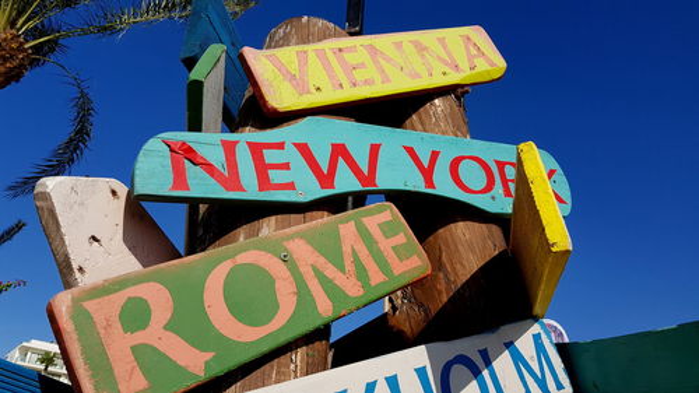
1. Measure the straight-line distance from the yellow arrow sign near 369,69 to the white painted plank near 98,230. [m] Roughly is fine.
around 0.6 m
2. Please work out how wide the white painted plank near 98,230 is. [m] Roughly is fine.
around 0.2 m
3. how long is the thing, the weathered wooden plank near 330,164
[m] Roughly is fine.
around 0.7 m
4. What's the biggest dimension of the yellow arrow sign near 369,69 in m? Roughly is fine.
around 0.5 m
